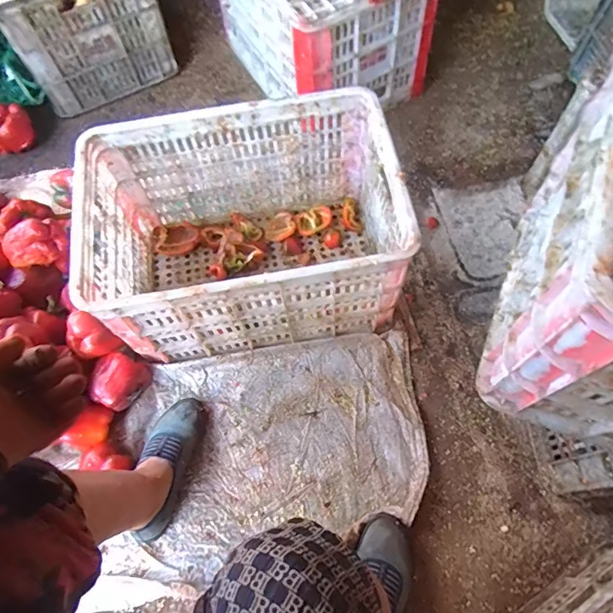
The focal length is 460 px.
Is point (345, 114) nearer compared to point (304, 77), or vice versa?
point (345, 114)

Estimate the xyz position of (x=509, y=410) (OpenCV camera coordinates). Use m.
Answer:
(0.246, 0.126, 0.543)

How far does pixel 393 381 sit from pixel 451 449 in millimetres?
161

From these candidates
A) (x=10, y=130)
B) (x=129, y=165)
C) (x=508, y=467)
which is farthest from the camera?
(x=10, y=130)

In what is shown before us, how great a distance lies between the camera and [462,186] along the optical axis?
1.071m

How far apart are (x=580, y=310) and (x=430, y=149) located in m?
0.874

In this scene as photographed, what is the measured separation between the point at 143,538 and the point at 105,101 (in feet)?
3.476

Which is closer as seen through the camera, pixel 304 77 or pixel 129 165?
pixel 129 165

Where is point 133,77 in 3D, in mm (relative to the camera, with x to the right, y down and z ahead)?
(-442, -584, 1214)

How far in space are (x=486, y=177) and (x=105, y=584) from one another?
1.116m

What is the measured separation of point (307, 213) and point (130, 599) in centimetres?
79.4

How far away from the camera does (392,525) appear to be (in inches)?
29.18

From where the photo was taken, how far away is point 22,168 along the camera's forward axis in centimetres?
116.5

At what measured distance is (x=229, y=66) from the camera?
1267 mm

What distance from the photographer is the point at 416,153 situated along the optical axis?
1114mm

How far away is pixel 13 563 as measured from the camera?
0.380 metres

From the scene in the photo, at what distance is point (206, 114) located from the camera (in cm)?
80.4

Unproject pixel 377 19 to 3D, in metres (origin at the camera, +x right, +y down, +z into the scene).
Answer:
(0.144, -0.576, 0.952)

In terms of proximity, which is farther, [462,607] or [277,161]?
[277,161]

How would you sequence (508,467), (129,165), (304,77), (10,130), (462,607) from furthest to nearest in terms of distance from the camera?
(10,130) → (304,77) → (129,165) → (508,467) → (462,607)

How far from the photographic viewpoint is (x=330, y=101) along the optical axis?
818 mm

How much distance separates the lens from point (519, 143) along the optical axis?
3.628ft

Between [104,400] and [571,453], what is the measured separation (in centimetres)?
78.8
